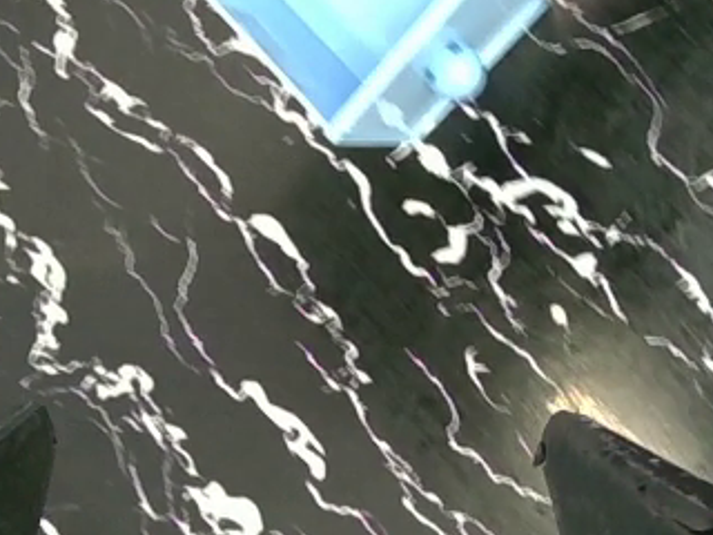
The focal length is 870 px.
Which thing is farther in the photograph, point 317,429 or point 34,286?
point 34,286

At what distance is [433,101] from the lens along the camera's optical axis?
1.065ft

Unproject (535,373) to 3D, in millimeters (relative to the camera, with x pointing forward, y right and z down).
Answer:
(337, 69, 41)

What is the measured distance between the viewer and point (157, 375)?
0.399 m

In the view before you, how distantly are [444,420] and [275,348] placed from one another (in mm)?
79

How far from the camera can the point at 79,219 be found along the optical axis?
408 mm

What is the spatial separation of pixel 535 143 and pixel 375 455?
0.142 m

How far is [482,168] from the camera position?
339 millimetres

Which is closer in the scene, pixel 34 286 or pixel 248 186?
pixel 248 186

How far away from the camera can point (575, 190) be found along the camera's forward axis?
0.328 metres

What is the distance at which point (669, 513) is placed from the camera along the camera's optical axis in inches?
3.90

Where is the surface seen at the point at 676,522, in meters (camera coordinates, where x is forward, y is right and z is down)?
(0.097, 0.036, 0.029)

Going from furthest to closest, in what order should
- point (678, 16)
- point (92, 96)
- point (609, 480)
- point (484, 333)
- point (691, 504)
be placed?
1. point (92, 96)
2. point (484, 333)
3. point (678, 16)
4. point (609, 480)
5. point (691, 504)

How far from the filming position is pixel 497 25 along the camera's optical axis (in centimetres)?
31.6

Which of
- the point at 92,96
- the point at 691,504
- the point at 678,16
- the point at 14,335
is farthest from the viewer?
the point at 14,335

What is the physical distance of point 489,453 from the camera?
34.6 cm

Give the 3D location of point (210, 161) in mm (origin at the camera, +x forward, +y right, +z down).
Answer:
(381, -64, -46)

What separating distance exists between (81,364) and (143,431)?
1.81 inches

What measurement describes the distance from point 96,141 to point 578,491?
0.324 m

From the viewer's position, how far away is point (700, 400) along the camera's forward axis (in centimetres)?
31.7

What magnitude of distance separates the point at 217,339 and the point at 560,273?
0.152 metres

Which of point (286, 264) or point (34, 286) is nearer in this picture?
point (286, 264)

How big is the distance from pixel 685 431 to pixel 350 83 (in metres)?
0.179
